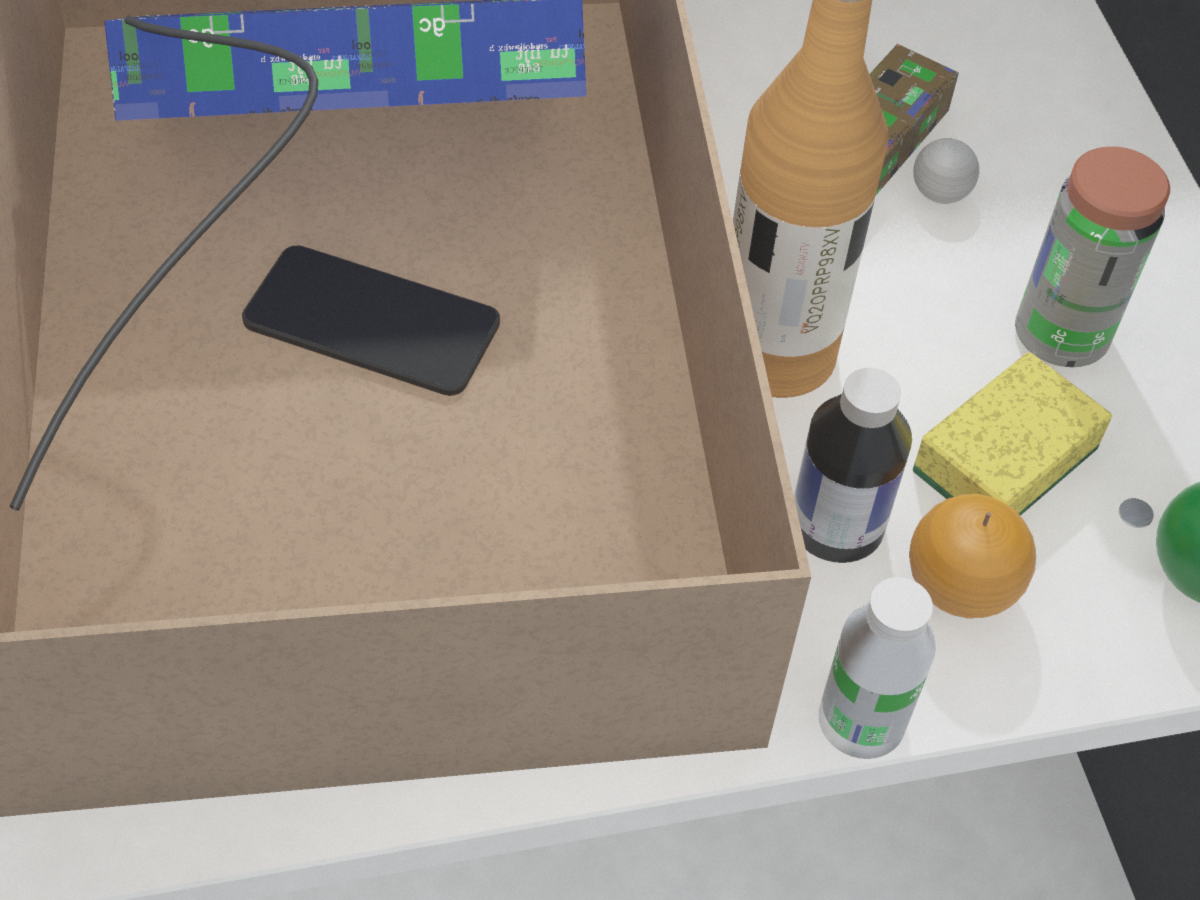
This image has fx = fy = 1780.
* **distance camera to the ball at x=946, y=170:** 45.3 in
* **the box at x=350, y=58 distance to camera:** 40.8 in
* **the box at x=350, y=58 / the ball at x=946, y=170 distance:** 15.3 in
* **depth reading for the coin at x=1136, y=513:** 40.9 in
* **direct distance the coin at x=1136, y=513–the spot at x=90, y=26:** 30.6 in
